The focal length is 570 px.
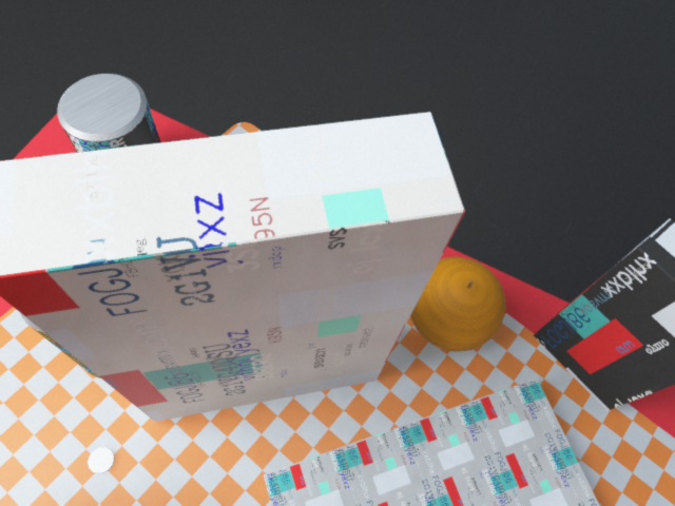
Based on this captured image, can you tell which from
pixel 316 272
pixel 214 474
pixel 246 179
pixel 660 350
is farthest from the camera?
pixel 214 474

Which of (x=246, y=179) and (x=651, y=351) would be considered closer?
(x=246, y=179)

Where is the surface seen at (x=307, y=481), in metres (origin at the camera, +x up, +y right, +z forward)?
(-0.178, -0.023, 0.445)

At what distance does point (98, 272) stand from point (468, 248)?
1.32m

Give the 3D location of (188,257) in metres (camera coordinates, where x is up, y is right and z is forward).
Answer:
(-0.002, -0.060, 0.230)

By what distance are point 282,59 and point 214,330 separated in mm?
1547

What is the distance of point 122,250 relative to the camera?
0.729 feet

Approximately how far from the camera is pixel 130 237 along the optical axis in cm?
22.5

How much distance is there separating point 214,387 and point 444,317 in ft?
0.62

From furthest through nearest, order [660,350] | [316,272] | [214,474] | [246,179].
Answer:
[214,474] > [660,350] > [316,272] > [246,179]

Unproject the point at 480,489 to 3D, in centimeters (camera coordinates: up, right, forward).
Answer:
(-18.7, 11.3, 45.1)

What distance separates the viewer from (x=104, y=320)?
27.0 centimetres

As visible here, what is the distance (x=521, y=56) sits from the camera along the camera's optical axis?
1.79 metres

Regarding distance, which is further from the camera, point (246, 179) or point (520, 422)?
point (520, 422)

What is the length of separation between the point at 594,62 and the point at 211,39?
1200 millimetres

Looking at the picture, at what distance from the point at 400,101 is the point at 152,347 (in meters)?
1.48

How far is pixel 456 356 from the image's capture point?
52.3 cm

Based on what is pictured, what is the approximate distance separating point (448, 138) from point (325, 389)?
126.2 cm

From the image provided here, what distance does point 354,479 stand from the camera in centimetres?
44.8

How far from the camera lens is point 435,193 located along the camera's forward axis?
244 millimetres

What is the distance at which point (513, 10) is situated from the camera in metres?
1.89

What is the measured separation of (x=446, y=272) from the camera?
0.48 meters
